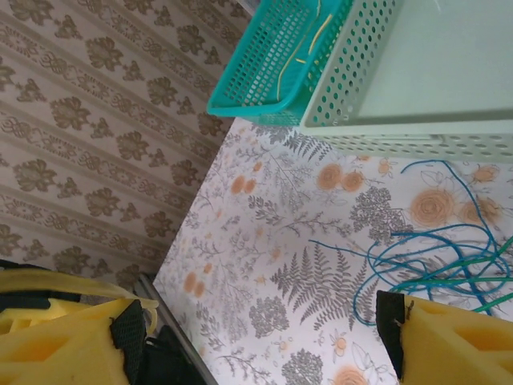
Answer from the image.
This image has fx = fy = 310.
Left of the end effector or right of it, where's the white basket at (474, 135)?
A: right B: left
A: right
find the forward offset of the white basket at (474, 135) from the fingertips along the approach axis
A: 36.1 centimetres B: 17.4 centimetres
B: 17.4 centimetres
What's the fingertip-to-target distance if the target is the floral table cover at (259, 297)?
A: 51.2 centimetres B: 35.9 centimetres C: 73.1 centimetres
B: 35.9 centimetres
